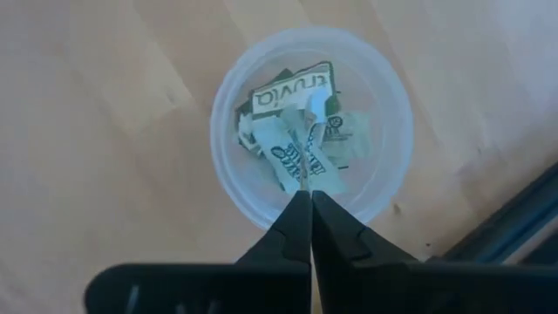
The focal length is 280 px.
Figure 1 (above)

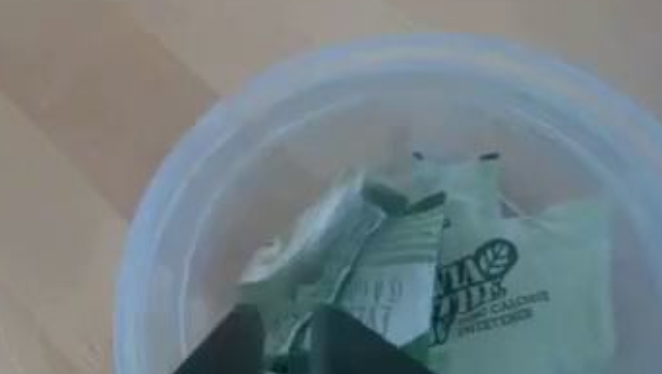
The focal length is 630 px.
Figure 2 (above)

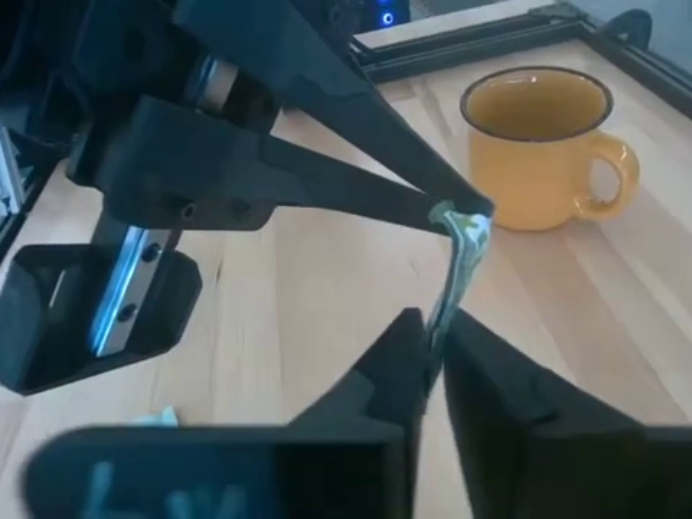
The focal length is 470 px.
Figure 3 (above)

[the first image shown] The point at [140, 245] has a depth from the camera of 7 inches.
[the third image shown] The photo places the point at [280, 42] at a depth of 4 inches.
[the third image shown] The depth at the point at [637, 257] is 13 inches.
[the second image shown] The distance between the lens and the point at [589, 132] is 6 inches.
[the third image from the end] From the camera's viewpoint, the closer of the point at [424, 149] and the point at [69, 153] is the point at [69, 153].
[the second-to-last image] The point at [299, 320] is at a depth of 5 inches.
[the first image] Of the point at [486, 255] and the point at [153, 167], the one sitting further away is the point at [486, 255].
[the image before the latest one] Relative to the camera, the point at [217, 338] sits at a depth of 3 inches.
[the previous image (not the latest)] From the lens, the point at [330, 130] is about 6 inches away.
